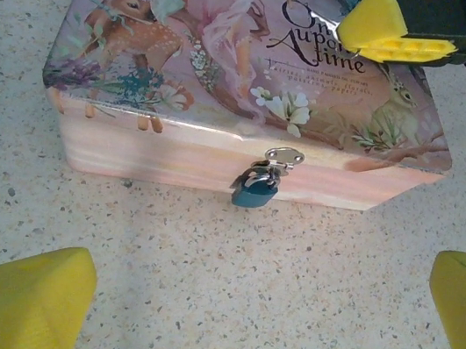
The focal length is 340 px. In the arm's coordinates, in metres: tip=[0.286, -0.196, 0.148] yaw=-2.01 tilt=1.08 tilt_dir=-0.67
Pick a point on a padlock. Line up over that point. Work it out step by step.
Padlock: at (255, 190)
Going straight down, the gripper lands at: (173, 313)
Error right in the image ≈ 0.036 m
Error up in the image ≈ 0.070 m
Image right, in the arm's axes = (cos(yaw), sin(yaw)) = (cos(-2.01), sin(-2.01)) = (-0.425, -0.905)
Image up, in the arm's axes = (-sin(yaw), cos(yaw)) = (0.905, -0.425)
Move = error right × image right + error up × image up = 0.036 × (-0.425, -0.905) + 0.070 × (0.905, -0.425) = (0.048, -0.062) m
Target = tip + move = (0.286, -0.196) + (0.048, -0.062) = (0.334, -0.258) m
Distance to move = √(0.048² + (-0.062)²) = 0.078 m
Lined up to begin with (within 0.02 m)? 0.078 ≥ 0.02, so no
